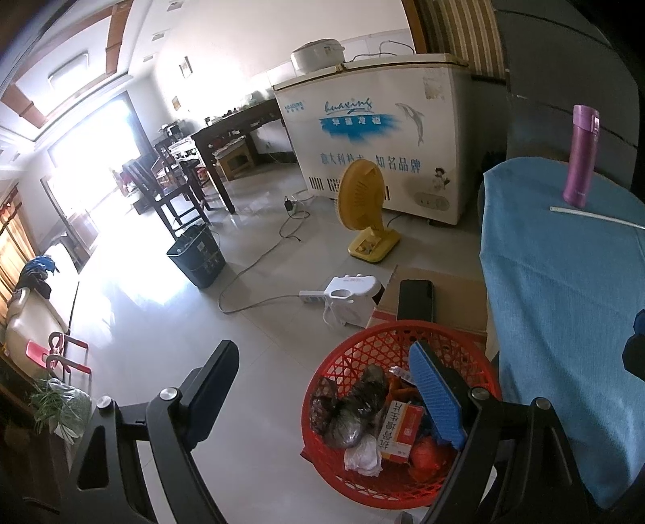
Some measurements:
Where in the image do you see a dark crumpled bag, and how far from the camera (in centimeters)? (355,407), 27 cm
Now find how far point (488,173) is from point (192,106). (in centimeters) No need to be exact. 425 cm
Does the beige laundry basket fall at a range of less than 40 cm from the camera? no beige laundry basket in this image
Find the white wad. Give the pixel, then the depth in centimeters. (362,455), 23 cm
